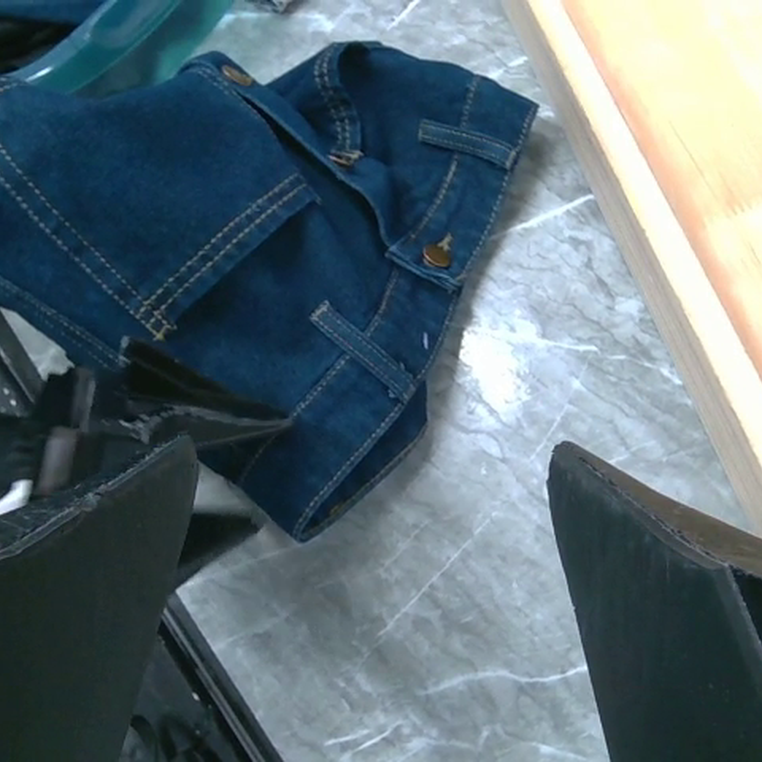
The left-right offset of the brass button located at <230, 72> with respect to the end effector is 8 centimeters left.
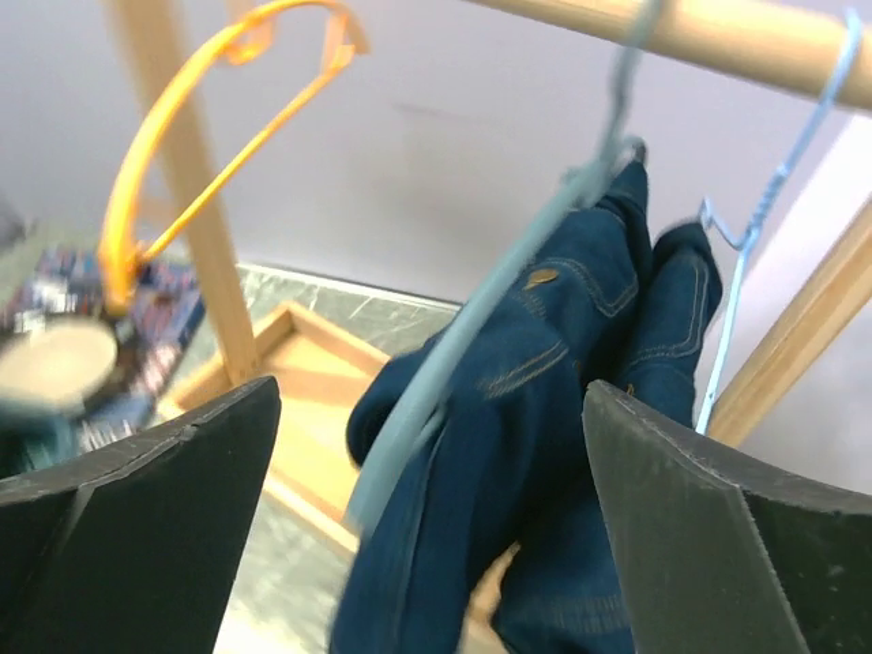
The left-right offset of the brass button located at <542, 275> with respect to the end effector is 6 centimeters right.
